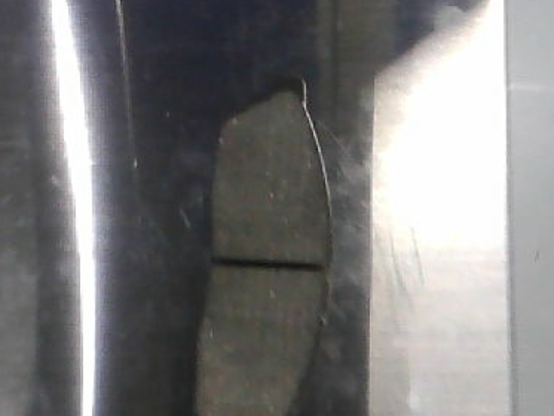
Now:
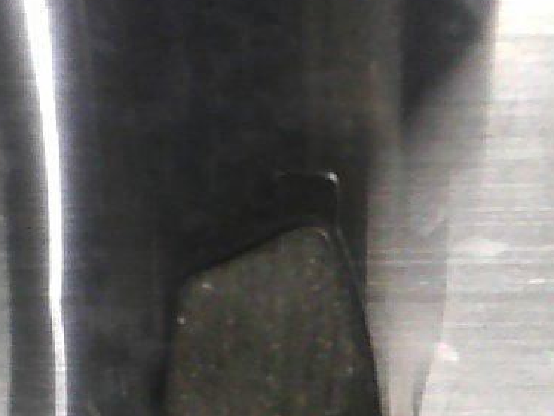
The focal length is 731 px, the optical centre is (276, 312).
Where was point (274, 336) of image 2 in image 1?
[273, 151]
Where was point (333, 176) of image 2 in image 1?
[306, 76]
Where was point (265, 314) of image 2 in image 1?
[268, 140]
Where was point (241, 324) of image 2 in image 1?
[255, 146]
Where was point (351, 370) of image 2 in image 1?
[315, 170]
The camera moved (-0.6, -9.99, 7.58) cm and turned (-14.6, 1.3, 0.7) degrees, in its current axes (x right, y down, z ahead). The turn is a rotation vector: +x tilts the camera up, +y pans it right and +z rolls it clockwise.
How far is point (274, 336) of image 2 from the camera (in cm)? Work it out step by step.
Match in image 1: (273, 151)
Lens distortion: small
Without the rotation = (273, 151) rotated by (14.6, -1.3, -0.7) degrees = (252, -61)
Parallax in y = -61 - 336 = -397 px
Pixels from centre = -61 - 312 = -373 px
Depth = (focal length · move down - pixels from centre · move ahead) / parallax = (731 · (-9.99) - (-373) · 7.58) / (-397) = (-7302.69 - (-2827.34)) / (-397) = -4475.35 / (-397) = 11.3 cm
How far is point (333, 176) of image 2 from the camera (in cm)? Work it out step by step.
Match in image 1: (306, 76)
Lens distortion: small
Without the rotation = (306, 76) rotated by (14.6, -1.3, -0.7) degrees = (288, -154)
Parallax in y = -154 - 176 = -330 px
Pixels from centre = -154 - 312 = -466 px
Depth = (focal length · move down - pixels from centre · move ahead) / parallax = (731 · (-9.99) - (-466) · 7.58) / (-330) = (-7302.69 - (-3532.28)) / (-330) = -3770.41 / (-330) = 11.4 cm
